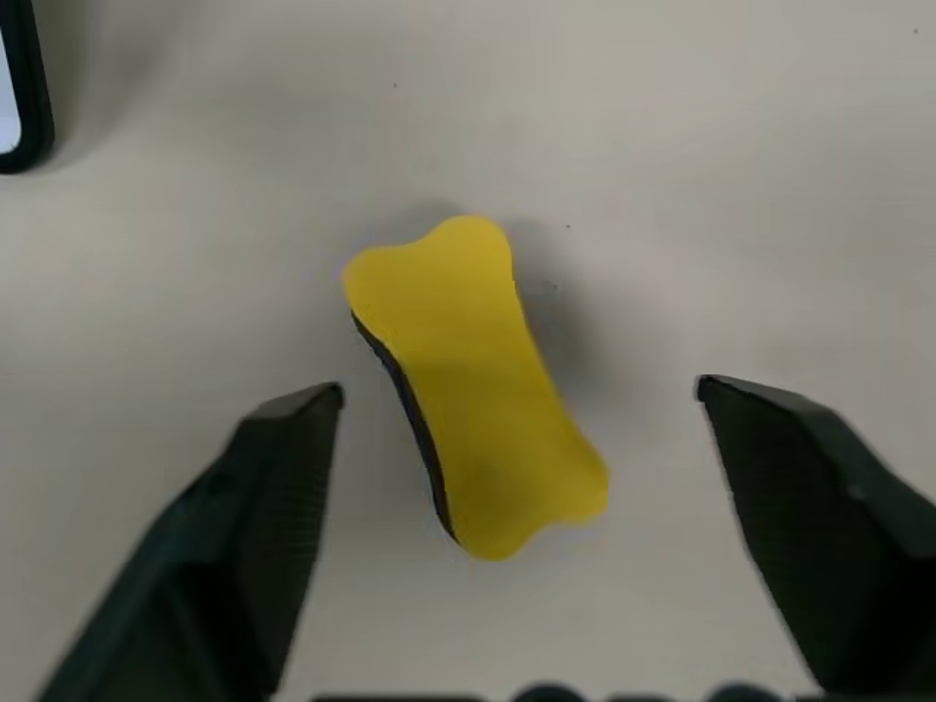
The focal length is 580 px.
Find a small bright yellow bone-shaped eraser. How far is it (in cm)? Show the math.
Pixel: (471, 383)
Endpoints: (413, 241), (539, 529)
Size in the image = √((539 - 413)² + (529 - 241)²) = 314 px
True size ≈ 6.8 cm
Distance from the camera = focal length × true size / size in the image = 580 × 6.8 / 314 = 12.6 cm
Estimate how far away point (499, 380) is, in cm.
12.7
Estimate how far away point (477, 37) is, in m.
0.154
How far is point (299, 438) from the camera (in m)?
0.081
